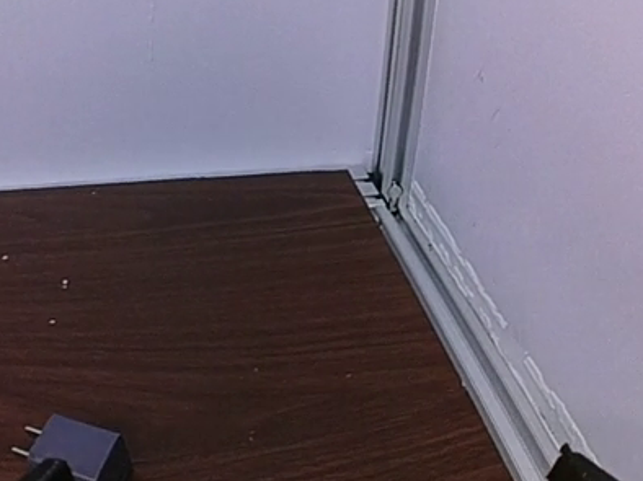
Depth to the grey plug near (80, 460), please.
Options: 46.0 centimeters | 19.4 centimeters | 29.9 centimeters
Answer:
19.4 centimeters
Check whether the distance from the camera to the point at (384, 421) is below 60 centimeters.
Options: Yes | No
Answer:
Yes
How far does the camera sit from the point at (558, 304)?
Options: 18.6 centimeters | 29.5 centimeters
Answer:
29.5 centimeters
whats closer to the camera the point at (555, 353) or the point at (446, 428)
Options: the point at (446, 428) | the point at (555, 353)
Answer:
the point at (446, 428)
